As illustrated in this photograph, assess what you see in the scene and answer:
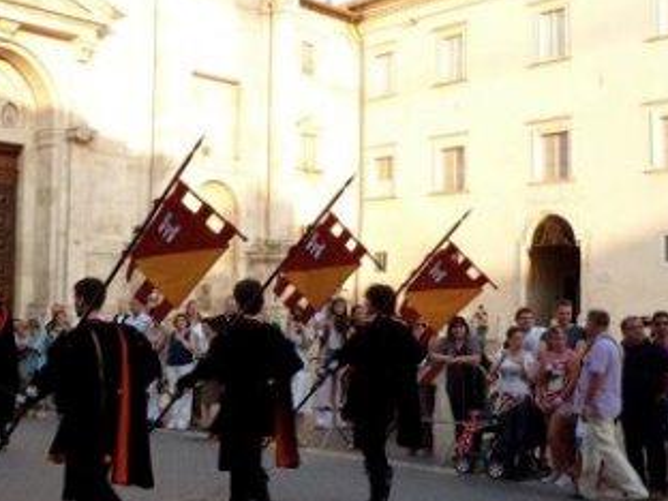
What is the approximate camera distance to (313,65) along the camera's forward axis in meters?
37.2

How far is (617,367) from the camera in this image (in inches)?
458

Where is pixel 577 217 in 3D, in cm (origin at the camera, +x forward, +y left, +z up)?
(3271, -690, 95)

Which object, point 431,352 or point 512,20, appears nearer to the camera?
point 431,352

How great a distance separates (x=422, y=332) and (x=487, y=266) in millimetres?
19340

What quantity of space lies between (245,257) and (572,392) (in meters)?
19.5

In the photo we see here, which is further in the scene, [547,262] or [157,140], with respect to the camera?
[547,262]

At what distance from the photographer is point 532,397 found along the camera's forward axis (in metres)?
12.9

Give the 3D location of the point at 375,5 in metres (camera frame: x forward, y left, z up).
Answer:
(38.15, -1.38, 8.29)

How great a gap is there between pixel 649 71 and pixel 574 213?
4.38 meters

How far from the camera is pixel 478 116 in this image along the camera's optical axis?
35.3 metres

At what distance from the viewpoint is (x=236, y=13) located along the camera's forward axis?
31.1 meters

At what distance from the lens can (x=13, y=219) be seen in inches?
1065

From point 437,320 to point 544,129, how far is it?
21.4m

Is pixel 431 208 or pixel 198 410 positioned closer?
pixel 198 410

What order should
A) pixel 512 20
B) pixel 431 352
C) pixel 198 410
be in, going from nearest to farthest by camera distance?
pixel 431 352 → pixel 198 410 → pixel 512 20

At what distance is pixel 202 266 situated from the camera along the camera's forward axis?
9677 mm

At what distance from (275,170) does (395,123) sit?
24.5ft

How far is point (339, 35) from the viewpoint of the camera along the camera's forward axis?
3825cm

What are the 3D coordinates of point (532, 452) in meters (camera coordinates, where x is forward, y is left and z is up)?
(13.31, -2.30, -2.37)

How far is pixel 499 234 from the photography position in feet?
114

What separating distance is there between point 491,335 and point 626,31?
9.62m

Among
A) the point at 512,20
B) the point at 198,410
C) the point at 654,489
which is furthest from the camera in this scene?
the point at 512,20
